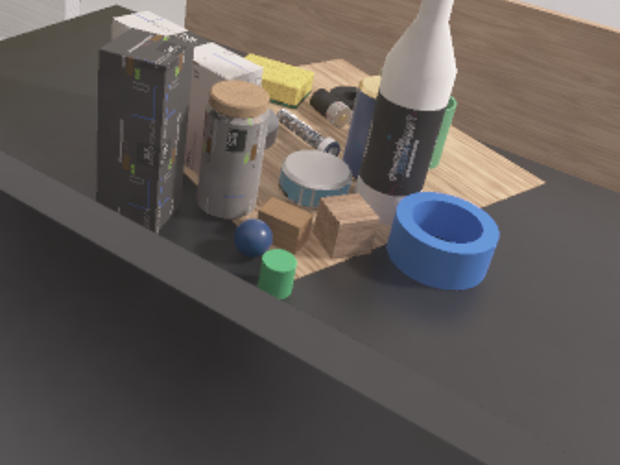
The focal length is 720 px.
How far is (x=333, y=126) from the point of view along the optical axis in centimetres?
101.5

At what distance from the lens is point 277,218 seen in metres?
0.754

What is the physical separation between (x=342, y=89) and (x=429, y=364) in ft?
1.720

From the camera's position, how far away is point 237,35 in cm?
145.5

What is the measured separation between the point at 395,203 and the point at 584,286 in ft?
0.716

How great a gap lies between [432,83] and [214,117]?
0.743 feet

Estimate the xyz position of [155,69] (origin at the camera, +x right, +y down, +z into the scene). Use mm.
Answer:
(-141, -150, 640)

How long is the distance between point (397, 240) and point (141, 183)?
27.5cm

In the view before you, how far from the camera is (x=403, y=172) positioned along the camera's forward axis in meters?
0.799

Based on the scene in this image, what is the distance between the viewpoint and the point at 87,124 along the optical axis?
0.911 m

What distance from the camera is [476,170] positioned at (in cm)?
97.9

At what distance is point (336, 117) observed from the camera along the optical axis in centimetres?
99.8

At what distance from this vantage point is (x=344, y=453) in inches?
10.03

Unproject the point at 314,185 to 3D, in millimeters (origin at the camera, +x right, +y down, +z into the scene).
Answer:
(5, -55, 820)

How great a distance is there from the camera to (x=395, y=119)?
30.11 inches

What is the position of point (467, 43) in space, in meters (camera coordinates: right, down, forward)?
(0.273, -0.328, 1.232)
